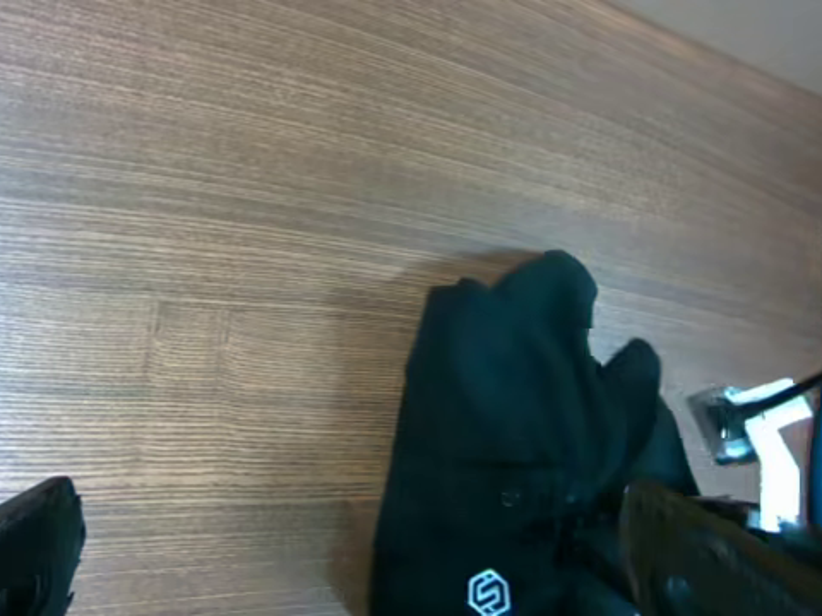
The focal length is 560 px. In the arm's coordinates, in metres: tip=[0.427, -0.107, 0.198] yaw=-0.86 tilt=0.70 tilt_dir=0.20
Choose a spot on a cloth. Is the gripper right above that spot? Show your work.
Cloth: pixel (535, 426)
Going straight down, the gripper lands at: (197, 425)
Error right in the picture ~ 0.170 m
Error up in the picture ~ 0.000 m
Picture right, in the arm's axes = (cos(yaw), sin(yaw)) = (cos(-0.86), sin(-0.86)) = (0.652, -0.758)
Picture up, in the arm's axes = (-sin(yaw), cos(yaw)) = (0.758, 0.652)
Move = error right * picture right + error up * picture up = 0.170 * (0.652, -0.758) + 0.000 * (0.758, 0.652) = (0.111, -0.129) m
New position = tip + move = (0.427, -0.107) + (0.111, -0.129) = (0.538, -0.236) m
Distance to move = sqrt(0.111**2 + (-0.129)**2) = 0.170 m
Lined up (within 0.02 m)? 0.170 >= 0.02, so no
